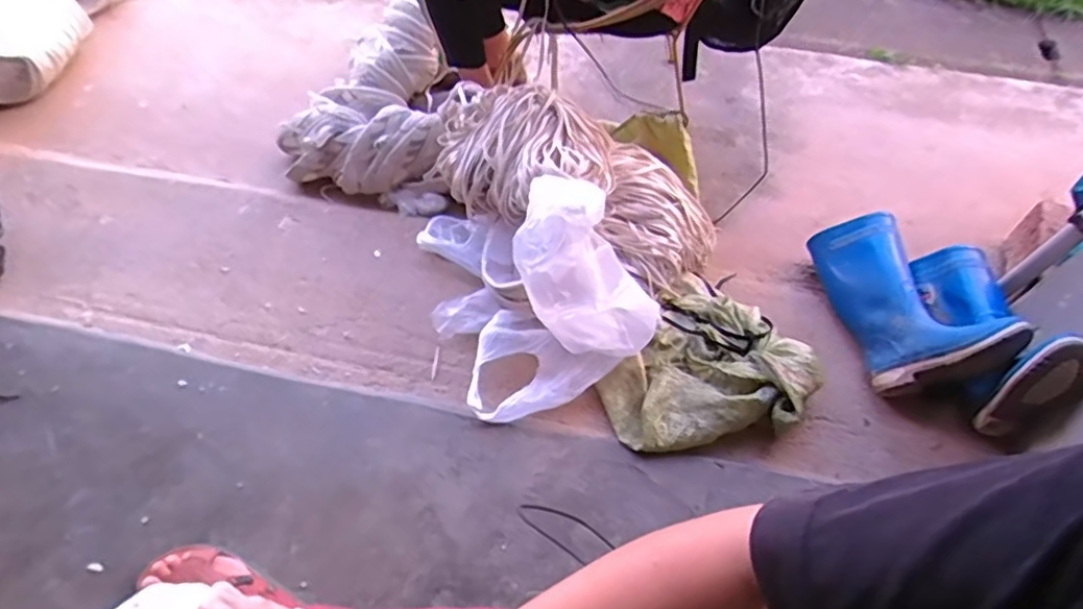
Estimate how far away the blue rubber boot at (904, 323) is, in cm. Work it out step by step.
Endpoints: (875, 212), (959, 380)
True size ≈ 30.8 cm
Apparent size = sqrt((959 - 875)^2 + (380 - 212)^2) = 188 px
Focal length ≈ 640 px
Depth = focal length * true size / apparent size = 640 * 30.8 / 188 = 104.9 cm
